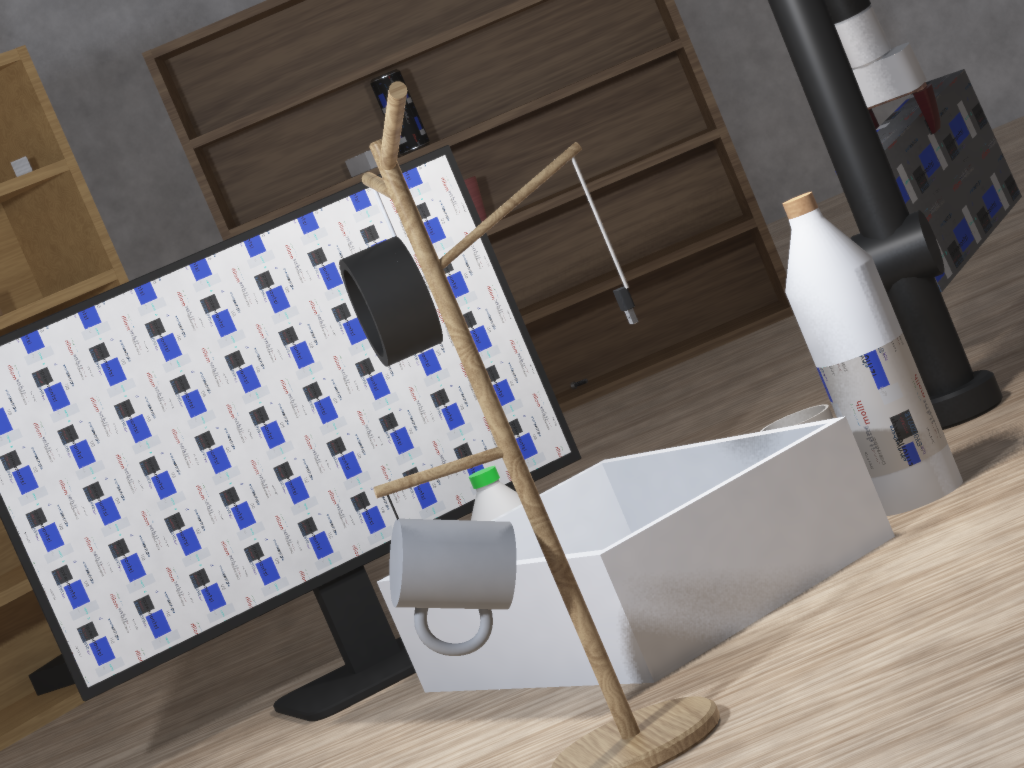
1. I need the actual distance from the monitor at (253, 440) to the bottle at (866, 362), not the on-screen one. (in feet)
2.2 ft
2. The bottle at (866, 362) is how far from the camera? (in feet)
7.8 ft
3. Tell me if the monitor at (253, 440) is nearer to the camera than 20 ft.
yep
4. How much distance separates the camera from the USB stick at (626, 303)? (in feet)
6.4 ft
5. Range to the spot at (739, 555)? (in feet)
7.3 ft
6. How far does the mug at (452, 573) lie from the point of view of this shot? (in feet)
6.2 ft
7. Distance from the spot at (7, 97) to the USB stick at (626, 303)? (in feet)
5.7 ft
